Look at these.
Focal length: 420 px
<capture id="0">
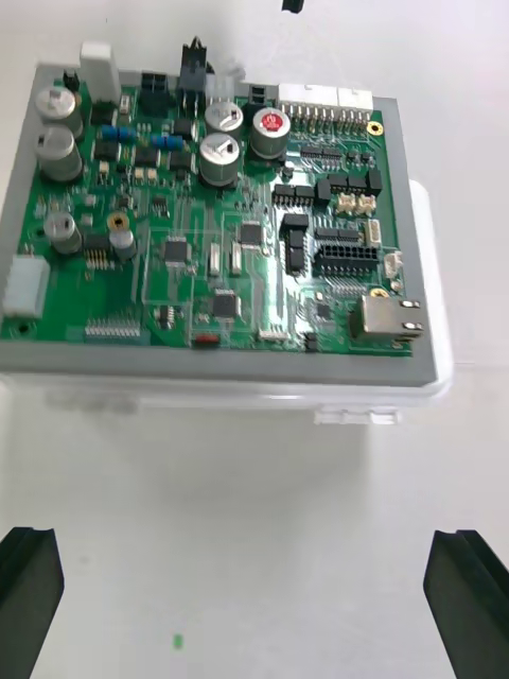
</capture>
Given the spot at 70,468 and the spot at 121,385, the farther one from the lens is the spot at 70,468.
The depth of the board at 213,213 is 19.1 cm.
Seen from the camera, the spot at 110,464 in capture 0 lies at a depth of 30.1 cm.
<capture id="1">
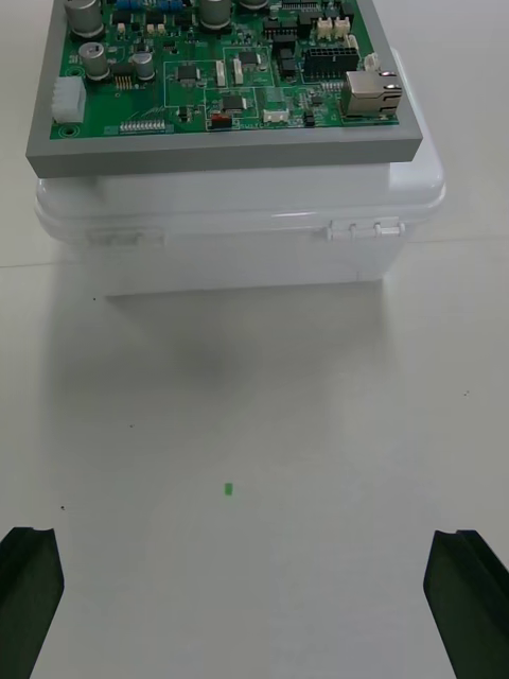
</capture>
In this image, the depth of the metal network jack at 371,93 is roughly 19.8 cm.
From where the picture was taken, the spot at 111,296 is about 34.3 cm away.
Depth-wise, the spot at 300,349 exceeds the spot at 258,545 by 5.6 cm.
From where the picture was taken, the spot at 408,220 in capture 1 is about 26.0 cm away.
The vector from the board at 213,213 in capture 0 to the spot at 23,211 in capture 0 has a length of 8.3 cm.
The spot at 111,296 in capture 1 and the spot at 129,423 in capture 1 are 10.9 cm apart.
